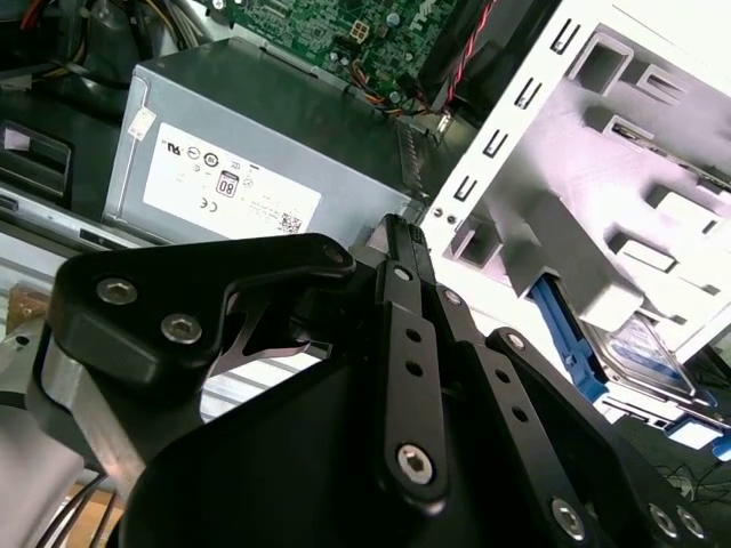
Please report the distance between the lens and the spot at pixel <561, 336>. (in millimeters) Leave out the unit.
319
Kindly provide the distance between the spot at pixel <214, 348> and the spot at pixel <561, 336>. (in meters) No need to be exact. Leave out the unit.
0.30
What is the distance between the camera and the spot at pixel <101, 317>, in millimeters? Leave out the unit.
69
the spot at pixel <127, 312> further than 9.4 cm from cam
no
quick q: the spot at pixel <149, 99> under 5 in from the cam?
no
